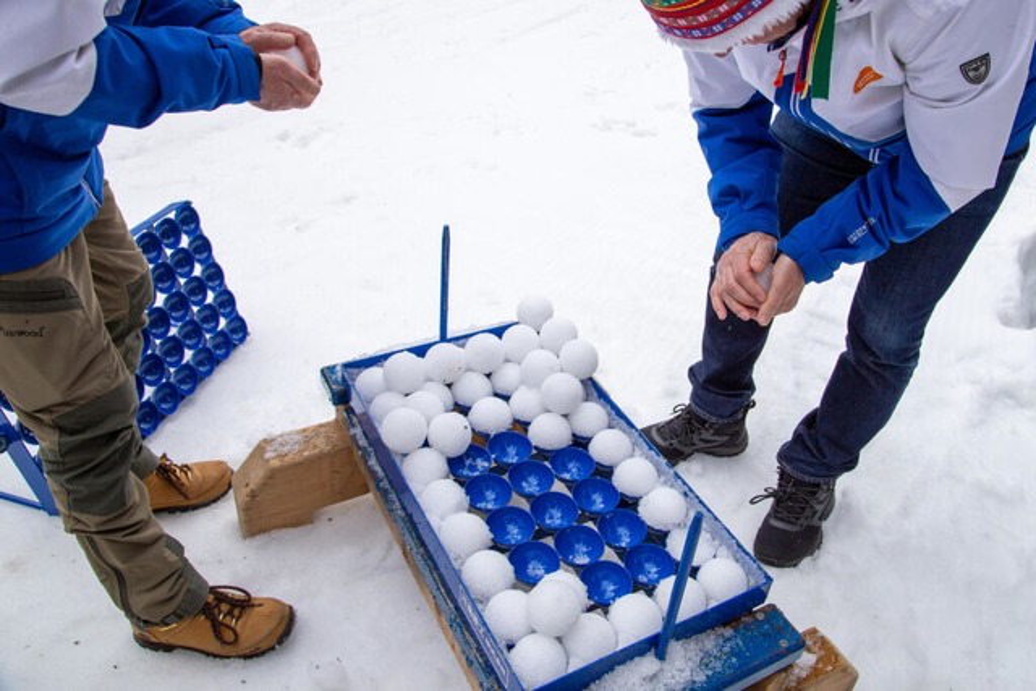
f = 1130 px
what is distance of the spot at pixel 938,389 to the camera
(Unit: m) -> 2.76 meters
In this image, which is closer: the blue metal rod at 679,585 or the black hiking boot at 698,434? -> the blue metal rod
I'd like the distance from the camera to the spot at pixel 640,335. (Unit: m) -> 2.94 meters
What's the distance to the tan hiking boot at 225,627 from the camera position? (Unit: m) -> 2.06 meters
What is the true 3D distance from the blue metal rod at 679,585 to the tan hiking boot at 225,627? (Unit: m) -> 0.87 meters
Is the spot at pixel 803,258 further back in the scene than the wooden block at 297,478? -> no
